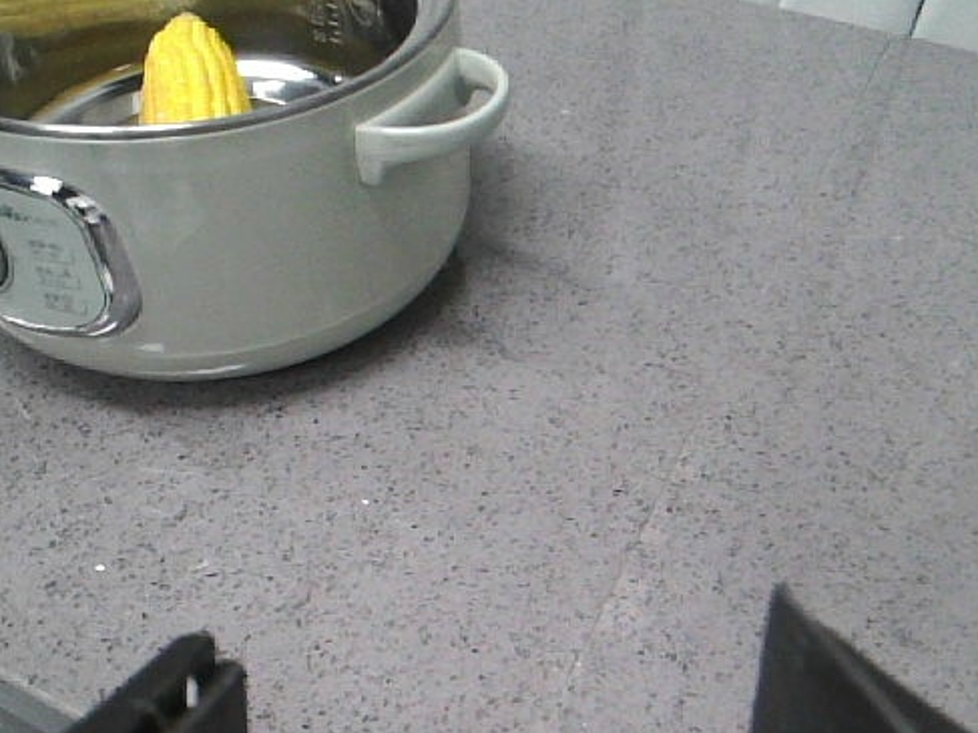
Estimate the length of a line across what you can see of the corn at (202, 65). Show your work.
Physical span ≈ 4.2 cm
Edges: (144, 74), (235, 60)
Span in pixels = √((235 − 144)² + (74 − 60)²) = 92 px
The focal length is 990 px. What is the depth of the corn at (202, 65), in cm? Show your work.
Distance = focal length × physical span / span in pixels = 990 × 4.2 / 92 = 45.2 cm
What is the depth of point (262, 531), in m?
0.389
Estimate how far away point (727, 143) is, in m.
0.580
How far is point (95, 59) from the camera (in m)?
0.509
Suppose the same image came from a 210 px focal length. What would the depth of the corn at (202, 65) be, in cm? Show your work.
Distance = focal length × physical span / span in pixels = 210 × 4.2 / 92 = 9.6 cm
